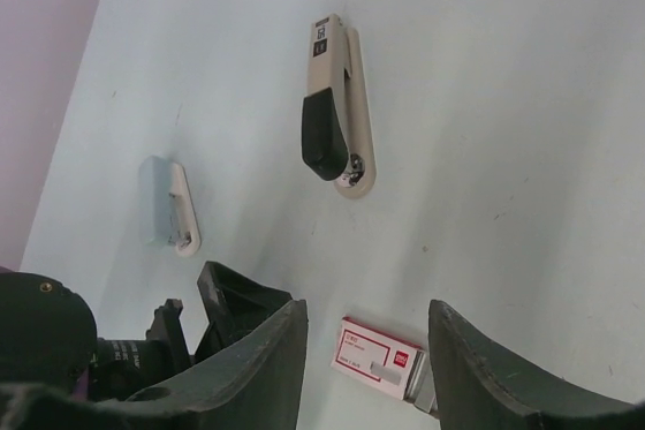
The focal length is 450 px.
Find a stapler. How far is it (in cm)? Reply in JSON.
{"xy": [335, 121], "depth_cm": 32.9}
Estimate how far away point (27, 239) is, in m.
0.653
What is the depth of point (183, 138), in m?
0.497
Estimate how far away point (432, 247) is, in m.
0.328
